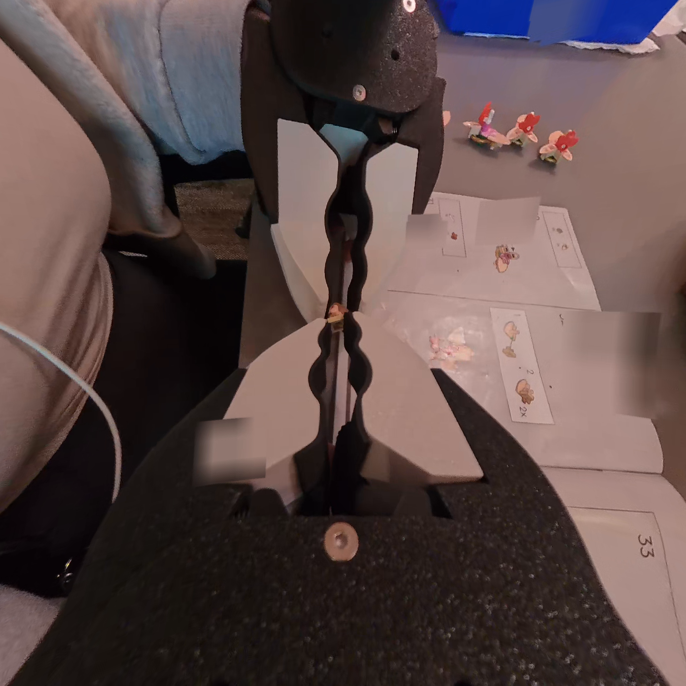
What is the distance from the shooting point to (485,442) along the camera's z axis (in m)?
0.071

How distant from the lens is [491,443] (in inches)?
2.78

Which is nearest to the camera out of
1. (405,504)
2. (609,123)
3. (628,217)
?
(405,504)

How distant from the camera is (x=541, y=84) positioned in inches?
12.58

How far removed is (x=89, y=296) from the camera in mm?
187

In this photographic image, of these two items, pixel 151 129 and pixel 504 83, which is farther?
pixel 504 83

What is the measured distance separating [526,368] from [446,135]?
0.227 meters

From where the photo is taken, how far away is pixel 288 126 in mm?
118

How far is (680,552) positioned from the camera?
137mm

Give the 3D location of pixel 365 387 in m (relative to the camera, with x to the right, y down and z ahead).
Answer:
(0.007, 0.014, 0.088)

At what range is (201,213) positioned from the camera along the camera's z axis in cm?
114.0

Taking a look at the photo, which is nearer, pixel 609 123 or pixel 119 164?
pixel 119 164

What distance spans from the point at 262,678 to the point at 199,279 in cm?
33.0

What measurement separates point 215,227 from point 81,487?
113.6 centimetres

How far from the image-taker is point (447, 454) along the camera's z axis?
0.068 metres

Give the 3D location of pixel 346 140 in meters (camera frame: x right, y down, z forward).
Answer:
(0.002, -0.103, 0.146)

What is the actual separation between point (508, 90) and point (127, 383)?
0.457m
